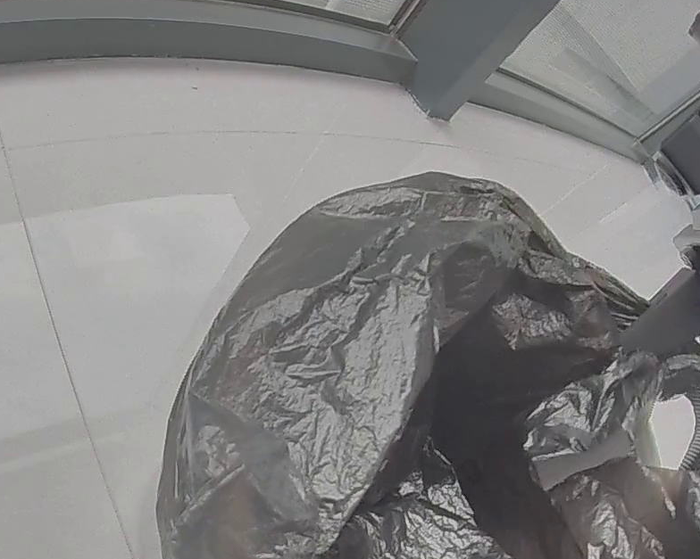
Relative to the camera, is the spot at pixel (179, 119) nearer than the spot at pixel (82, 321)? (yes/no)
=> No.
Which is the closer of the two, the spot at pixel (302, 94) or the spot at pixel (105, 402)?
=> spot at pixel (105, 402)
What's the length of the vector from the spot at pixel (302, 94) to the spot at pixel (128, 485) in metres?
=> 0.540
